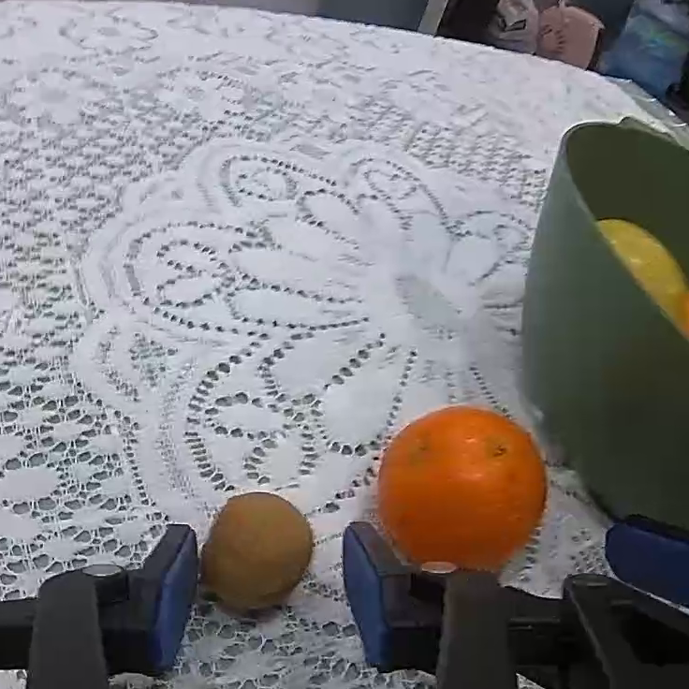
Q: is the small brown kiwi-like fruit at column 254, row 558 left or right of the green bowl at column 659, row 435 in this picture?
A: left
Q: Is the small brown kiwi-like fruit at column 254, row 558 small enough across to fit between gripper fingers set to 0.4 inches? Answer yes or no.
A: no
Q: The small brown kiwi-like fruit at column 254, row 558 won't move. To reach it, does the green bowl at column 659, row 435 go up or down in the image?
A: down
